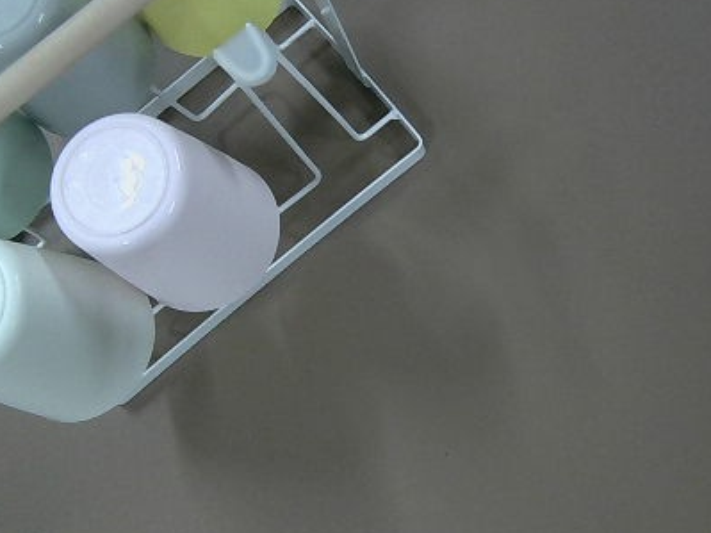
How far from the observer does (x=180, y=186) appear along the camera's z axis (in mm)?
316

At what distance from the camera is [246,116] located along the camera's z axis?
1.630 feet

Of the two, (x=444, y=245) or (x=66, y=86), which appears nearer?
(x=66, y=86)

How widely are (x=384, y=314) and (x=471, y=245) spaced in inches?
2.42

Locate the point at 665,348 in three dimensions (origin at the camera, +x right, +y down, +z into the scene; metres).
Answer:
(0.161, 0.043, 0.420)

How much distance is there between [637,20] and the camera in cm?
46.3

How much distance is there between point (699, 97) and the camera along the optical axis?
44.6 centimetres

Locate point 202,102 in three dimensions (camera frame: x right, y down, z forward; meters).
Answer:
(-0.091, -0.098, 0.505)

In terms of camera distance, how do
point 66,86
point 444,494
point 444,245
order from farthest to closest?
point 444,245
point 444,494
point 66,86

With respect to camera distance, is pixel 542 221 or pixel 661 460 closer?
pixel 661 460

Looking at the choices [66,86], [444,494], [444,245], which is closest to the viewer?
[66,86]

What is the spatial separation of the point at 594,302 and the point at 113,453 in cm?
27.6

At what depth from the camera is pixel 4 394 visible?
0.336m

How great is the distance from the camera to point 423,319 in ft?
1.474

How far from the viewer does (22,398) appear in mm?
343

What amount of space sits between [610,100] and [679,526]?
23.0 centimetres

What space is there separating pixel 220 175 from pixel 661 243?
237 millimetres

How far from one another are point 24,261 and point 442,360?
0.214 meters

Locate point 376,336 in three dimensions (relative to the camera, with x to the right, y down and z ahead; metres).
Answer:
(0.012, 0.038, 0.453)

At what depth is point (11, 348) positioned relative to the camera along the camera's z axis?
1.040 feet

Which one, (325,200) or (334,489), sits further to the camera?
(325,200)

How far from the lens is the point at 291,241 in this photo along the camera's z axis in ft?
1.556

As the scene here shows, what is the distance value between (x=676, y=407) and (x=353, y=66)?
255 millimetres
